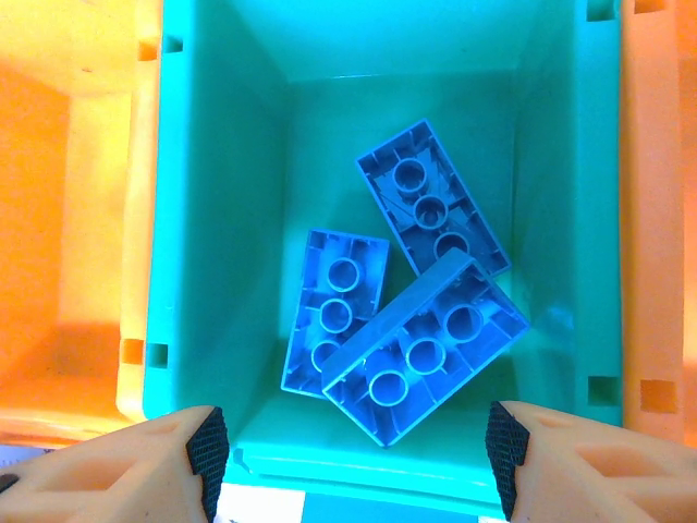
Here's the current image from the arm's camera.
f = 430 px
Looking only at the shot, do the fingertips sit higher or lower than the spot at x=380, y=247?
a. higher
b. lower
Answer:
b
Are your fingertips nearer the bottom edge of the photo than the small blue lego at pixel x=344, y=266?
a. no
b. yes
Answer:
b
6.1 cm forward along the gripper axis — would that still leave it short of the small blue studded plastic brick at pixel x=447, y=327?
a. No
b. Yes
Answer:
a
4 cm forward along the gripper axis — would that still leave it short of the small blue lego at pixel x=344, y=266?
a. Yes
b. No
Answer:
a
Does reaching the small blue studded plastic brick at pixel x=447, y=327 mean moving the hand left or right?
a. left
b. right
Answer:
b
